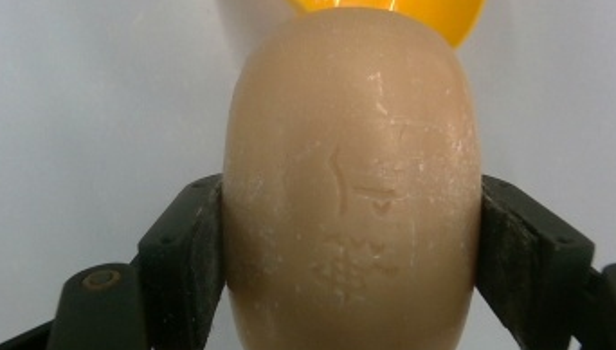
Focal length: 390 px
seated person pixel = not in the image
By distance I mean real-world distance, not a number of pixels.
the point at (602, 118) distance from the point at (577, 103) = 14 mm
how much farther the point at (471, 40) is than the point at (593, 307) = 110 mm
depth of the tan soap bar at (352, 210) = 71 mm
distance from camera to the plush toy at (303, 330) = plush toy not found
